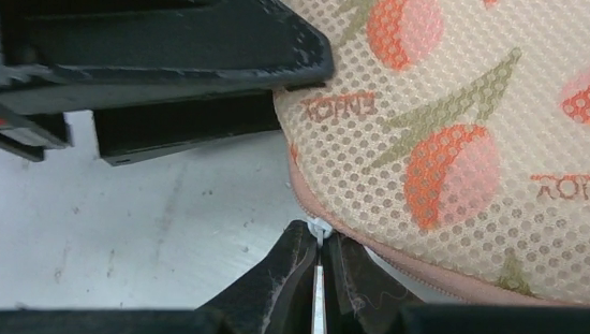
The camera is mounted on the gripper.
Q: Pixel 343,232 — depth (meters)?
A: approx. 0.12 meters
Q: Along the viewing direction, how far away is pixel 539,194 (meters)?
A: approx. 0.11 meters
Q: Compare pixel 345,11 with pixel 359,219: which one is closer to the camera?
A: pixel 359,219
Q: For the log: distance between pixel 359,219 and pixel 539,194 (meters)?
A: approx. 0.05 meters
